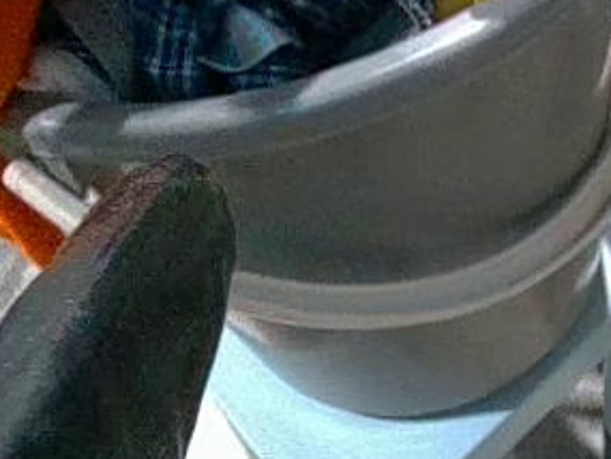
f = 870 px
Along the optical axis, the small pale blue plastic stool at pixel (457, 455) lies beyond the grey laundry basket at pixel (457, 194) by 0.20 m.
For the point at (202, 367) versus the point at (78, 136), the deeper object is the point at (78, 136).
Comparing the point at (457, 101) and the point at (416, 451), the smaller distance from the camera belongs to the point at (457, 101).
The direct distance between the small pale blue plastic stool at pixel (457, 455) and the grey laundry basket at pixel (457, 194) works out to 0.25 m.
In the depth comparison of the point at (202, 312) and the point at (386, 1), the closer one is the point at (202, 312).
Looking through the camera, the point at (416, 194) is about 0.30 m away.
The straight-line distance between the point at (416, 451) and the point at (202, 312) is 0.46 m.
